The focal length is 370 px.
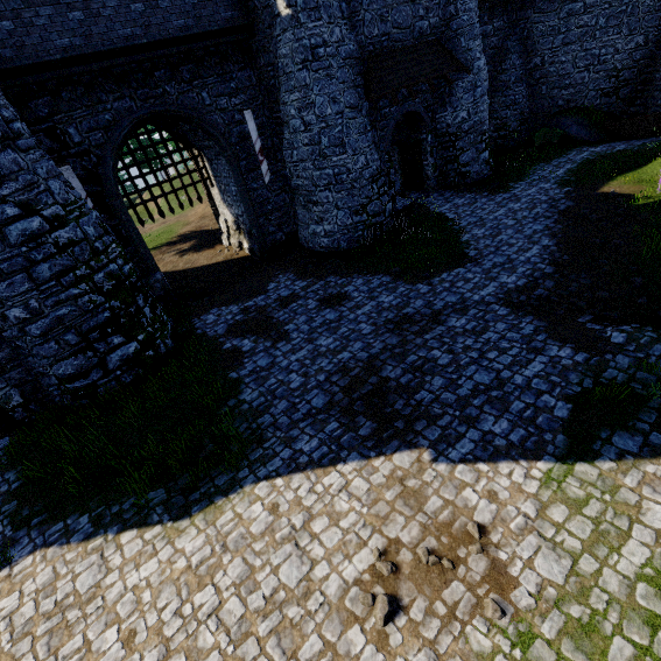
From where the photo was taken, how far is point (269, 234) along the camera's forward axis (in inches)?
725

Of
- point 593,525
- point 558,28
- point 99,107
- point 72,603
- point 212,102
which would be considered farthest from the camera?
point 558,28

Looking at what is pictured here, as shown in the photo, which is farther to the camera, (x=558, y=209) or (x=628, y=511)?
(x=558, y=209)

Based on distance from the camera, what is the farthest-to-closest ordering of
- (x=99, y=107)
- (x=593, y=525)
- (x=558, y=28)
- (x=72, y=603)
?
(x=558, y=28) → (x=99, y=107) → (x=72, y=603) → (x=593, y=525)

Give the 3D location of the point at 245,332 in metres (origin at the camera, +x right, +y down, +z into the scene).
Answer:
(-2.90, 0.08, 12.83)

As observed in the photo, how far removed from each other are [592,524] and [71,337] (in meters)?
12.9

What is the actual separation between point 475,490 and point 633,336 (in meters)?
5.55

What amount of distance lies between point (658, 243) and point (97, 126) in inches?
738

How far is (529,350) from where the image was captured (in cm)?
889

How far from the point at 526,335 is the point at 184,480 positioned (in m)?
8.90

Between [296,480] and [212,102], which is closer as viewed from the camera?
[296,480]

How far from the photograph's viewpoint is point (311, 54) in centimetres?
1306

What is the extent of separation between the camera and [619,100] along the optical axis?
71.5 feet

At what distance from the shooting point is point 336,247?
16.5 meters

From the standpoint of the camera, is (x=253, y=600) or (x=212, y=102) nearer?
(x=253, y=600)

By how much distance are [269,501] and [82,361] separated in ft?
25.5

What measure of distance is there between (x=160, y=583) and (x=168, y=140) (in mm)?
17088

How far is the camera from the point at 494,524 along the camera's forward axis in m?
5.94

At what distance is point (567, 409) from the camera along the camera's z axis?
23.9 ft

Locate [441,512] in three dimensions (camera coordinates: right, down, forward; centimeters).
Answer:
(188, 308, 627)

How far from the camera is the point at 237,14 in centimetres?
1392

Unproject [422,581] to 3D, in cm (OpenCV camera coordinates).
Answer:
(138, 375, 554)

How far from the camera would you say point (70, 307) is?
10.5m
